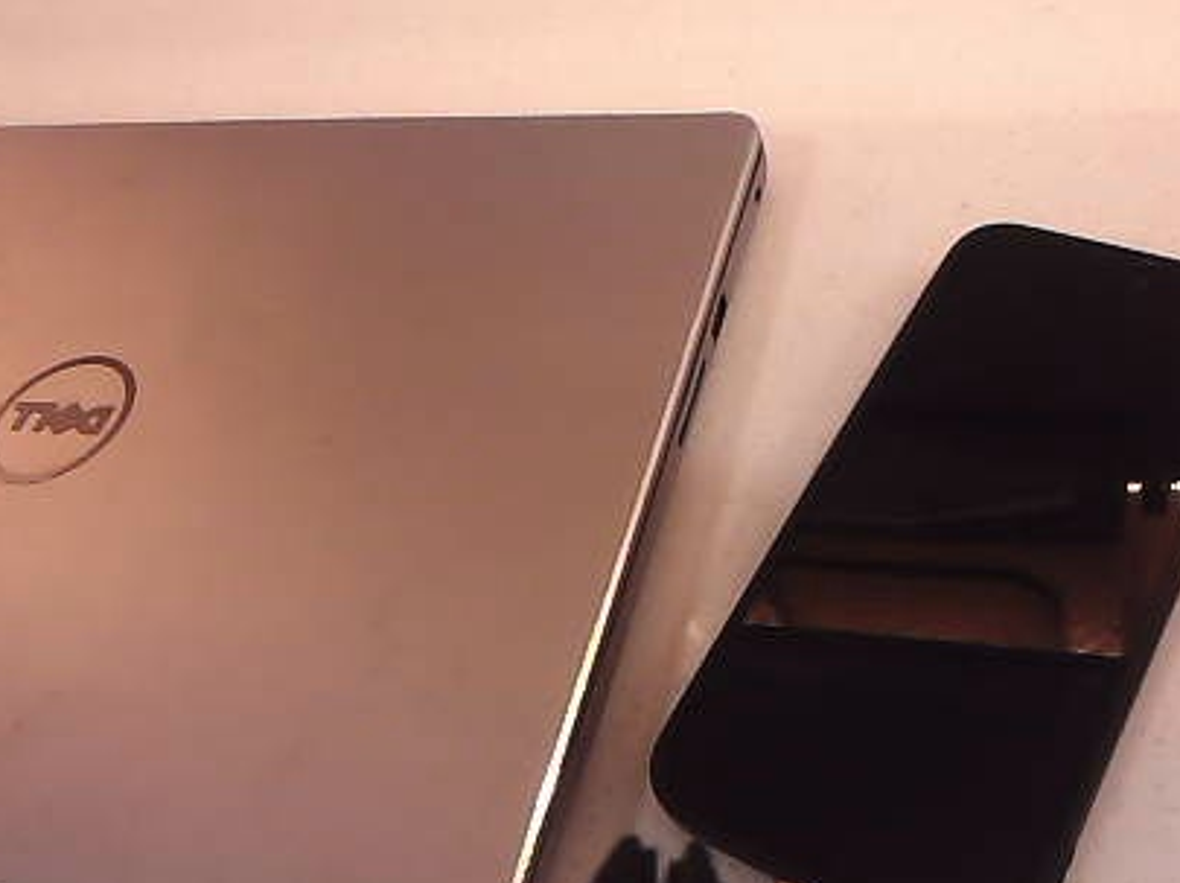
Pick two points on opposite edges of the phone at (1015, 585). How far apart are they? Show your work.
Real size ≈ 7.9 cm
Edges: (804, 493), (1154, 646)
Size in the image = √((1154 - 804)² + (646 - 493)²) = 382 px
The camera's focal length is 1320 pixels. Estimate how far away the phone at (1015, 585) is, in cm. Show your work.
Depth = focal length · real size / size in the image = 1320 · 7.9 / 382 = 27.3 cm
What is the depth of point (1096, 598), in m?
0.259
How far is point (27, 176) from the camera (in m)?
0.406
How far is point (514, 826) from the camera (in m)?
0.242
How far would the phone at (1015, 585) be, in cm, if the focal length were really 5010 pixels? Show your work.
Depth = focal length · real size / size in the image = 5010 · 7.9 / 382 = 103.6 cm
